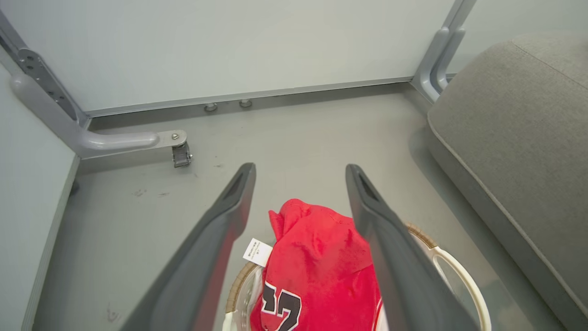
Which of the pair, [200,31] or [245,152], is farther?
[245,152]

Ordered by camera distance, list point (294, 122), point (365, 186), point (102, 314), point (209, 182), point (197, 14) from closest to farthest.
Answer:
point (365, 186)
point (102, 314)
point (197, 14)
point (209, 182)
point (294, 122)

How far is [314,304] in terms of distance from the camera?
304mm

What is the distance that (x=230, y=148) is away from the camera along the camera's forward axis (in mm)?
582

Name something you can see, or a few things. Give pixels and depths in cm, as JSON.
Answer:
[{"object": "red jersey", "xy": [317, 257], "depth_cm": 28.4}]

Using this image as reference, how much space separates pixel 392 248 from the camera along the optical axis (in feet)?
0.21

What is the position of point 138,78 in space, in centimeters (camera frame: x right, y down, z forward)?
(-34.8, -17.5, 48.7)

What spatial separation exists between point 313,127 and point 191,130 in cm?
33.9

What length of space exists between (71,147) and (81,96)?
0.14 m

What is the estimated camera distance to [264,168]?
1.818 ft

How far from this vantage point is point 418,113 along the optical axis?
2.431 ft

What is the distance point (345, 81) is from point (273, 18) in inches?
11.29

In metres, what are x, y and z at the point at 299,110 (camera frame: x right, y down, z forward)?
(0.013, -0.148, 0.698)

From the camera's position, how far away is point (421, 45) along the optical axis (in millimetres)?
648

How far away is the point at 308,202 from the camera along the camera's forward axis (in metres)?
0.51

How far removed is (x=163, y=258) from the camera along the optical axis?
41.0cm

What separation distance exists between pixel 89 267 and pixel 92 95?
1.183 feet

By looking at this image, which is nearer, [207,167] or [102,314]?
[102,314]
